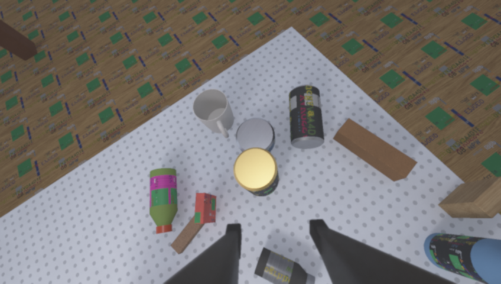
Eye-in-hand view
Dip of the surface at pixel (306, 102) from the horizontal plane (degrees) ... 1
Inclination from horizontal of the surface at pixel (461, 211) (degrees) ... 90
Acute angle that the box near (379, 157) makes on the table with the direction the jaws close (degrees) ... 46
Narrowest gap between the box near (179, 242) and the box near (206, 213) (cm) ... 0.4
